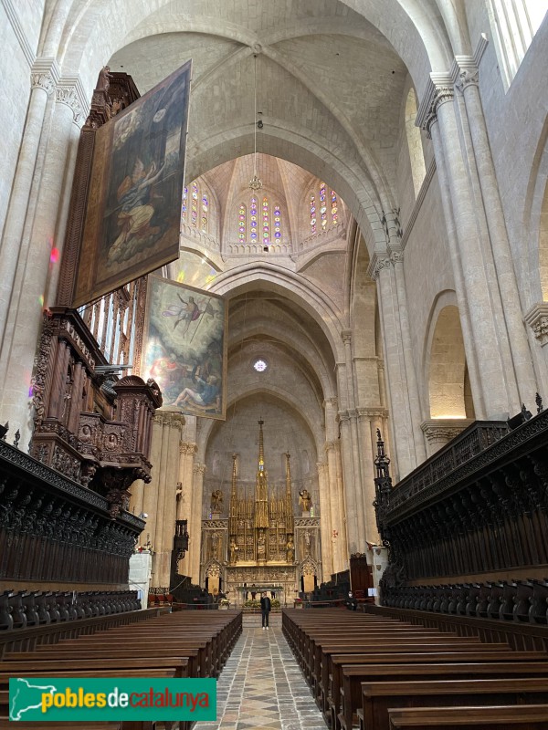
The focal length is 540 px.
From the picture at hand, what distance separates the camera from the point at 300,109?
16.7 m

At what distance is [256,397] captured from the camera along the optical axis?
35750mm

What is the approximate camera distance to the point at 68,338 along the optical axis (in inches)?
347

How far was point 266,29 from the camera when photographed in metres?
14.8

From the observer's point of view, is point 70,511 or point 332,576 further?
point 332,576

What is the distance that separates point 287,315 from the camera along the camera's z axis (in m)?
28.7

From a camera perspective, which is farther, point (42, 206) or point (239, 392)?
point (239, 392)

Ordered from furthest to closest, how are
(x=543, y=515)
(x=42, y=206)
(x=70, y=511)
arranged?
(x=42, y=206)
(x=70, y=511)
(x=543, y=515)

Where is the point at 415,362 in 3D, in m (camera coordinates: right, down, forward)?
(3.50, -0.06, 13.49)

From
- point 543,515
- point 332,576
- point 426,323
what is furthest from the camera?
point 332,576

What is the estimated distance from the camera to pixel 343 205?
2355 cm

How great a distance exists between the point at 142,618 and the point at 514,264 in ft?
31.0

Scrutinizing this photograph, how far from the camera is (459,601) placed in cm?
660

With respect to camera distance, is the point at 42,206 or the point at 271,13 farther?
the point at 271,13

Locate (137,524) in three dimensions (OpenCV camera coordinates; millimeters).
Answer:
(-3126, 3648, 12453)

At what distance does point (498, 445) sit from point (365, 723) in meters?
4.45

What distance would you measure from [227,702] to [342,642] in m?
1.46

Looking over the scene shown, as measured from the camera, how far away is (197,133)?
1698 centimetres

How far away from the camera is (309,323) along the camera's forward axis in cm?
2764

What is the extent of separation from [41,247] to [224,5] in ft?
30.8

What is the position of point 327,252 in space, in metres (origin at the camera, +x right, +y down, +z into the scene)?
(2.34, -4.93, 23.80)

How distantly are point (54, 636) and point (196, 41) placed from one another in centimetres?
1470

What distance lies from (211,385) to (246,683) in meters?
9.56
